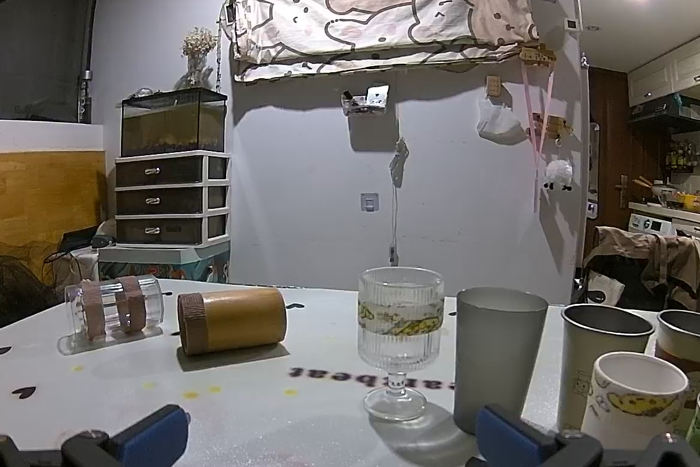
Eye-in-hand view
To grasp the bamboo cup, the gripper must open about 7 cm.
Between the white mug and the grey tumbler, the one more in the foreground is the white mug.
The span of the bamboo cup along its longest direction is 12 cm.
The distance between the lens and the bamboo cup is 50 cm.
